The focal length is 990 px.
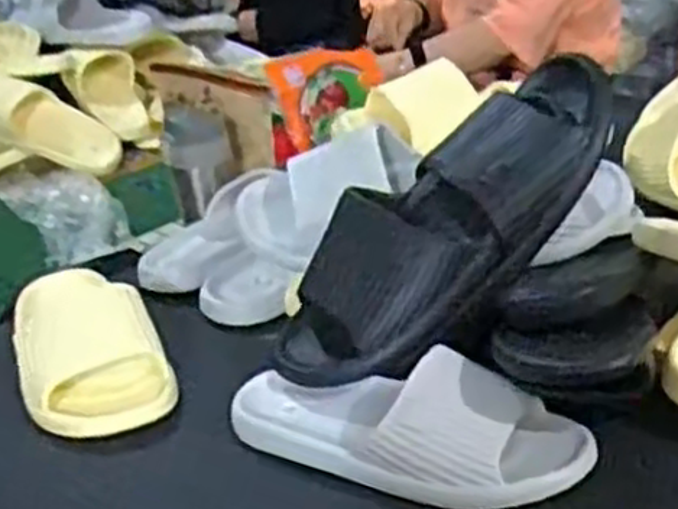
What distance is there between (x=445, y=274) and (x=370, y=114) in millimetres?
248

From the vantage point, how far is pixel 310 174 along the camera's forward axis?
2.805 ft

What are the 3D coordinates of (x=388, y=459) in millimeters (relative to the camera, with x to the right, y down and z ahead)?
(33, 138, 662)

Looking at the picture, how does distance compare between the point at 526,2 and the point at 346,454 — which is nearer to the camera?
the point at 346,454

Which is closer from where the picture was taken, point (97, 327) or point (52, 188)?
point (97, 327)

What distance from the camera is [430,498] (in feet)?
2.121

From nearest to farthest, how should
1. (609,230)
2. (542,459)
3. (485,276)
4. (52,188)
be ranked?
(542,459) < (485,276) < (609,230) < (52,188)

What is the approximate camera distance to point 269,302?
0.914m

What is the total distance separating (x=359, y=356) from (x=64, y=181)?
2.836 feet

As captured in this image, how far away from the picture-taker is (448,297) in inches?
28.74

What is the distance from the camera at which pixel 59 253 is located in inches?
49.39

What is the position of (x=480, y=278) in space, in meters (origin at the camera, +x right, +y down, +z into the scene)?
(0.105, 0.018, 0.729)

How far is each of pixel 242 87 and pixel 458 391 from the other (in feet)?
1.883

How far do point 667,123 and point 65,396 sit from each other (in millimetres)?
651

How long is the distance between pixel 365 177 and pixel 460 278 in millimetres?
147

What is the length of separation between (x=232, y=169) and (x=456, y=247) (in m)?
0.428

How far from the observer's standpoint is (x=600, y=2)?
166.8 centimetres

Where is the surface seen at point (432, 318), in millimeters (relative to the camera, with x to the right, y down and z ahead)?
(70, 48, 728)

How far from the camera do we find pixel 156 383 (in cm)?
78.6

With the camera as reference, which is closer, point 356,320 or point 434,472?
point 434,472

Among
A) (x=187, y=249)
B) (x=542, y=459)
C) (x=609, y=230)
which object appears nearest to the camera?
(x=542, y=459)

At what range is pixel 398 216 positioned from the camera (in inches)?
30.11

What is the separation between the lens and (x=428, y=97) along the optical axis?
37.36 inches
